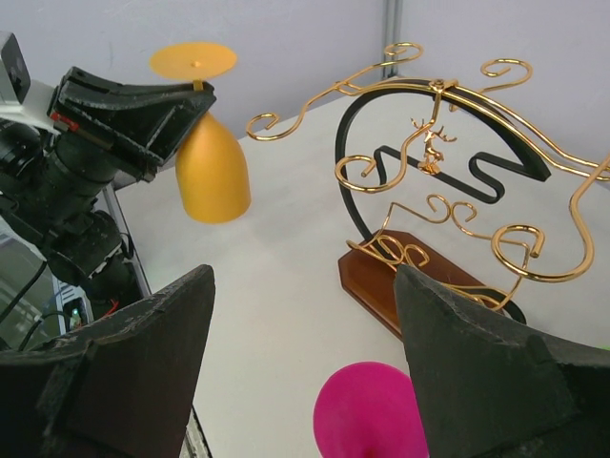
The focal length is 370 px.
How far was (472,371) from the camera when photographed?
8.1 cm

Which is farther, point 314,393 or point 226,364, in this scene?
point 226,364

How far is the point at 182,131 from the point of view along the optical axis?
1.148 feet

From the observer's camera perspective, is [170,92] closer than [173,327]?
No

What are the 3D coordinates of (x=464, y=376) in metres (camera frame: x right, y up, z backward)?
(0.036, -0.034, -0.085)

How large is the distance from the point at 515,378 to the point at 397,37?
99.0 centimetres

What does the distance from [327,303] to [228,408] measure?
180 millimetres

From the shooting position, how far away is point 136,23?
2.083ft

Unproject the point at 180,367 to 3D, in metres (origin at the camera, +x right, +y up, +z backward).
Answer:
(-0.037, -0.040, -0.108)

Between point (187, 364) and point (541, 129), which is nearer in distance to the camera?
point (187, 364)

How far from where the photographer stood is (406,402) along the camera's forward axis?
0.285 meters

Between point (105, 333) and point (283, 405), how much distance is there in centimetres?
39.2

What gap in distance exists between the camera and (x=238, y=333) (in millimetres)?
496

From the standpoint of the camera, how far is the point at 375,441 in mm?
334

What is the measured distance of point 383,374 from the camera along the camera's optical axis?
28.8 centimetres

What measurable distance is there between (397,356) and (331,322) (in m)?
0.094

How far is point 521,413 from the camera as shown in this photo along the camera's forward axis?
6.3 centimetres

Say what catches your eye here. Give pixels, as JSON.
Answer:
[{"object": "yellow wine glass", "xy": [212, 170]}]
